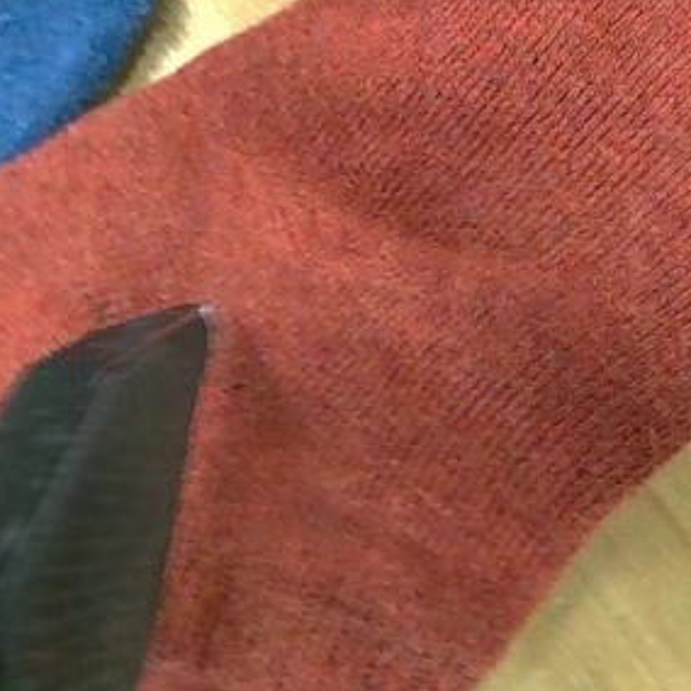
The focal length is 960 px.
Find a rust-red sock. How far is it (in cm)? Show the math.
Pixel: (482, 205)
Edge pixels: (28, 157), (471, 690)
Apparent size = √((471 − 28)² + (690 − 157)²) = 693 px
True size ≈ 8.6 cm
Depth = focal length × true size ÷ apparent size = 960 × 8.6 ÷ 693 = 11.9 cm
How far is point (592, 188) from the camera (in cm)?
10.7
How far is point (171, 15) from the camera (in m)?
0.145
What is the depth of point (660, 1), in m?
0.108
